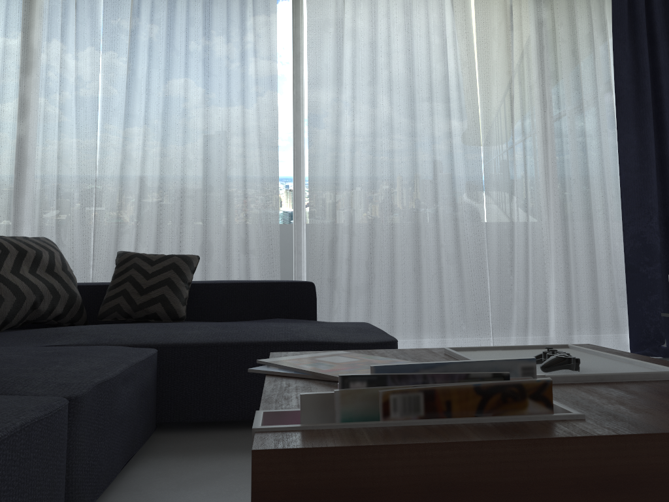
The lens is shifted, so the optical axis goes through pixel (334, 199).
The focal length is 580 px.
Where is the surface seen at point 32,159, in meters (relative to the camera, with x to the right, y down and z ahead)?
(-1.84, -0.24, 3.52)

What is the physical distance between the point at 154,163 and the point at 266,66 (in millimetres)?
938

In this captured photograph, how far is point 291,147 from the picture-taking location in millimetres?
3753

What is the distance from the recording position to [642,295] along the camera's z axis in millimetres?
3642

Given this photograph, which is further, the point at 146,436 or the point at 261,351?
the point at 261,351

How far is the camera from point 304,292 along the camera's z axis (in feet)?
9.47

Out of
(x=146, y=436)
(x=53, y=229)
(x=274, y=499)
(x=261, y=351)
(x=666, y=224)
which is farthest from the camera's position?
(x=666, y=224)

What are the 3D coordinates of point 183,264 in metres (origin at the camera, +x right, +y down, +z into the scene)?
(-0.73, 0.31, 2.80)

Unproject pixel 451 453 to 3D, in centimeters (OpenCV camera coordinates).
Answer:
(12, 27, 61)

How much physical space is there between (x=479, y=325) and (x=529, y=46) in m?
1.87

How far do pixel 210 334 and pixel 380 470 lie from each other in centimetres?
161

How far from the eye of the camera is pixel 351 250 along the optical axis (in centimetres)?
352

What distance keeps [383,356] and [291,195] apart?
249cm

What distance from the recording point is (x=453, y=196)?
360 cm

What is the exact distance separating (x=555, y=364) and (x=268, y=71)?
3.02 m

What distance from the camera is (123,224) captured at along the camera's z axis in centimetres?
347

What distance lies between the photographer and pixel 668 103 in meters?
3.81

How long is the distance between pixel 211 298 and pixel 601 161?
261 cm

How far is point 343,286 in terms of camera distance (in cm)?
352

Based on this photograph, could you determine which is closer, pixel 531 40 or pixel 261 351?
pixel 261 351

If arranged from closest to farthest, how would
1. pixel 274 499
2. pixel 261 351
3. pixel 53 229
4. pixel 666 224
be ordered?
pixel 274 499
pixel 261 351
pixel 53 229
pixel 666 224

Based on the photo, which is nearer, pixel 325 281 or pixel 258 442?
pixel 258 442

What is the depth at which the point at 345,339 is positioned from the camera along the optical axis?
2.09m
